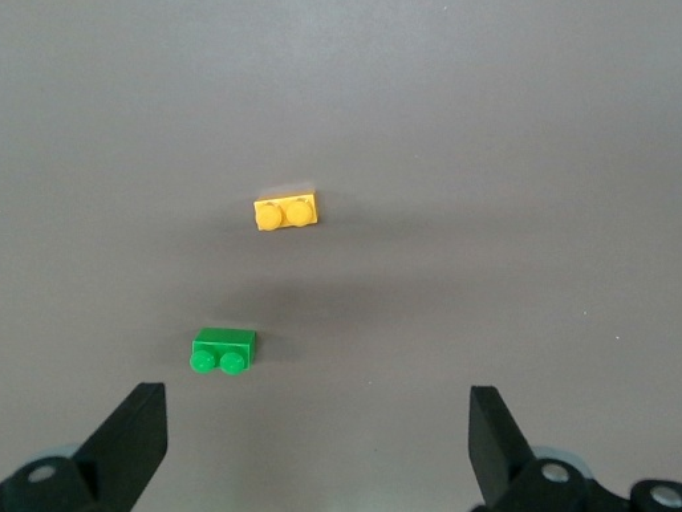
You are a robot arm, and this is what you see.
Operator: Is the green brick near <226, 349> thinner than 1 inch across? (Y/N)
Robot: N
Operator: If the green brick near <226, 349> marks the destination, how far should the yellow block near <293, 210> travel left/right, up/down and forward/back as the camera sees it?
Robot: 3.1 inches left / 6.0 inches down / 1.2 inches forward
